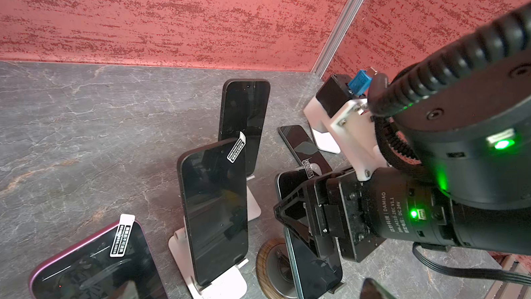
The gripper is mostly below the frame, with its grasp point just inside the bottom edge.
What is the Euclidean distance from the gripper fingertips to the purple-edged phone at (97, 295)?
Looks like 13.5 cm.

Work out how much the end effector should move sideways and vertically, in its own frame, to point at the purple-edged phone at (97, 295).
Shift 10.9 cm to the left and 6.5 cm down.

